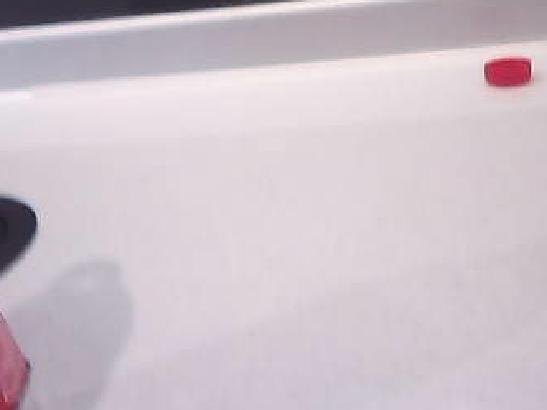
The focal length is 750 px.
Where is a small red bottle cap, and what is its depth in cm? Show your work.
Pixel: (508, 71)
Edges: (483, 72), (532, 72)
Apparent size = 532 − 483 = 49 px
Real size ≈ 3.5 cm
Distance from the camera = focal length × real size / apparent size = 750 × 3.5 / 49 = 53.6 cm
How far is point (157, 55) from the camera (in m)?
0.650
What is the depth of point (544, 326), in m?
0.294
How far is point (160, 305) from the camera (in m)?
0.336
